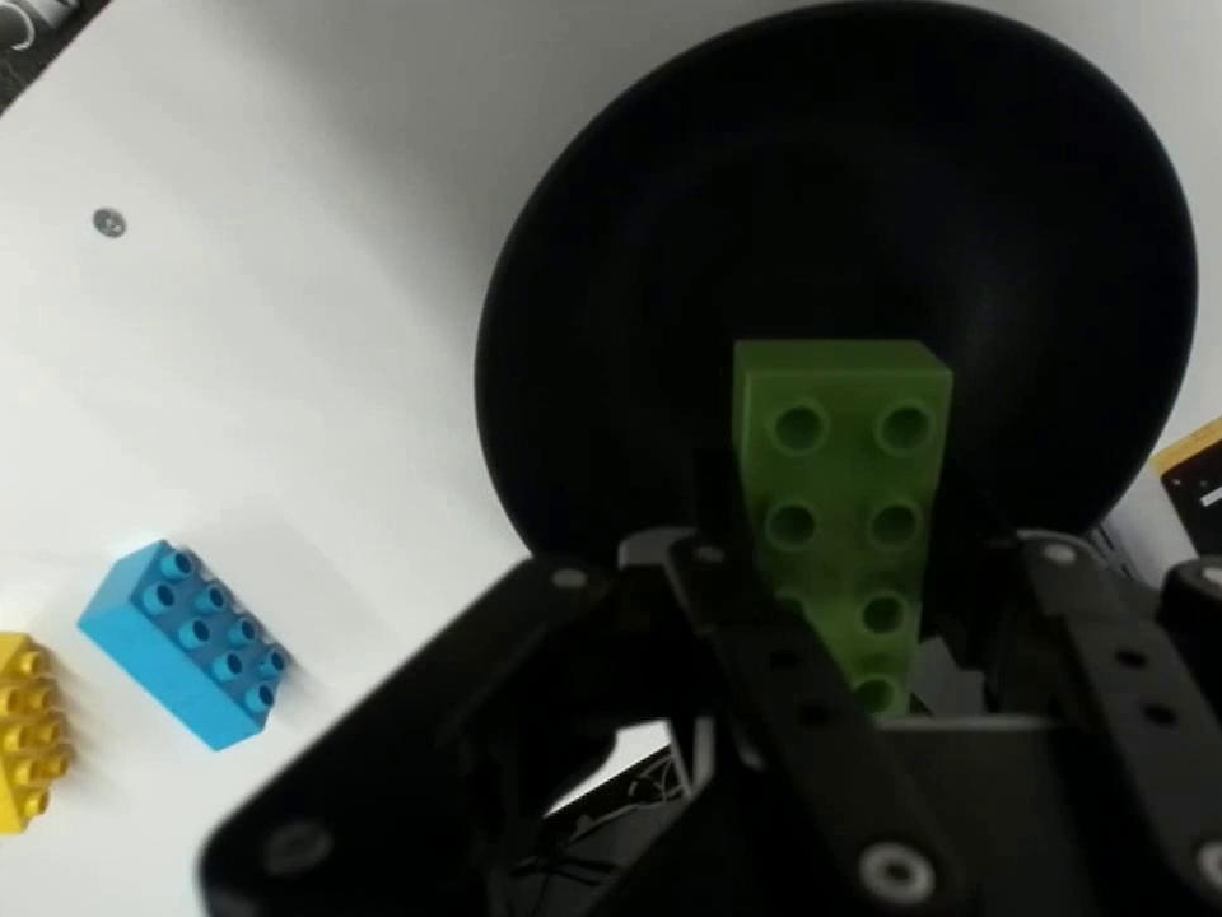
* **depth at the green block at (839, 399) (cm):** 15.3
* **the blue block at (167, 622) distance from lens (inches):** 11.2
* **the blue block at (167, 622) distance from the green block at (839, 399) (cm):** 22.9
